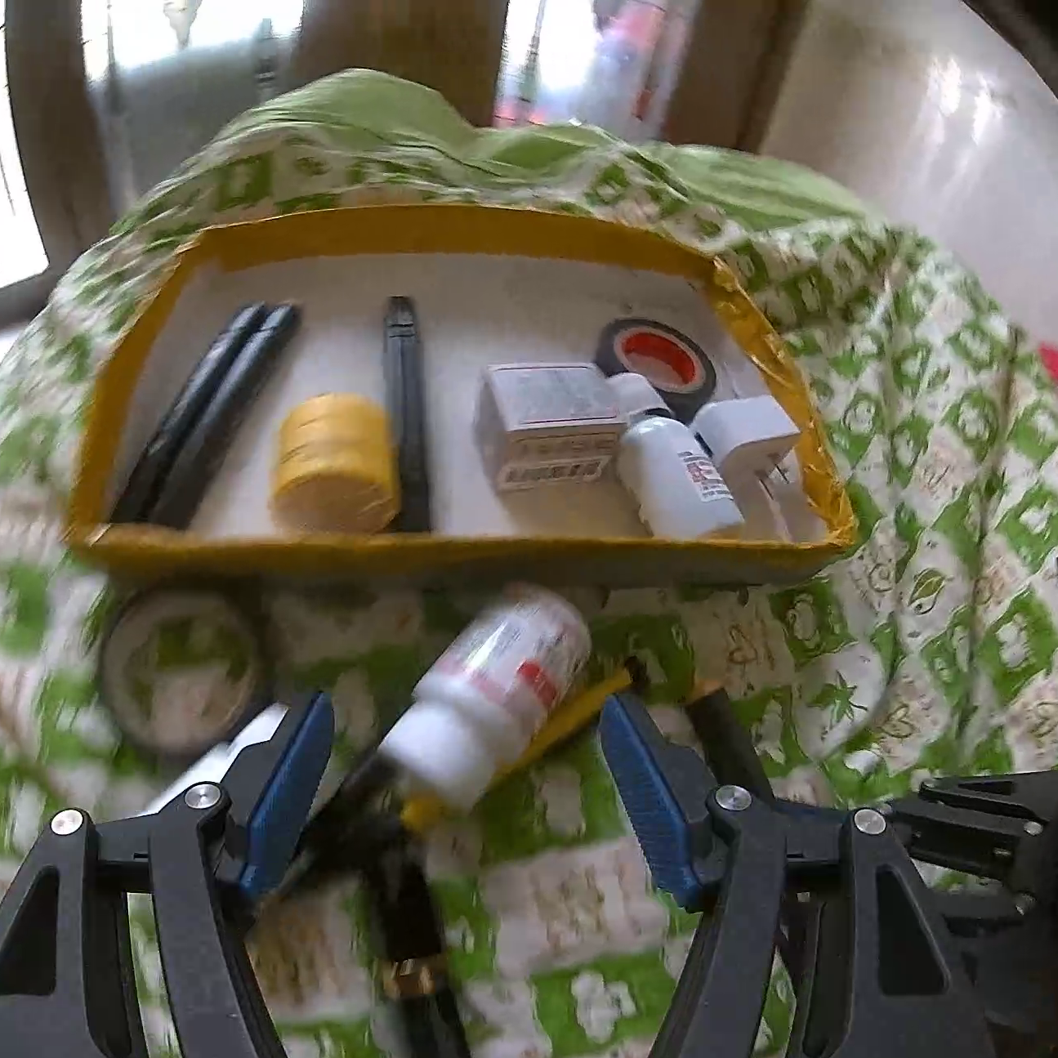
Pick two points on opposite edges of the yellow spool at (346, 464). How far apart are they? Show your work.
Actual size ≈ 3.7 cm
Endpoints: (275, 464), (396, 464)
Size in the image = 396 - 275 = 121 px
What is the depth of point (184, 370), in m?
0.191
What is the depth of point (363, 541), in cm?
12.9
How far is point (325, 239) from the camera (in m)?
0.216
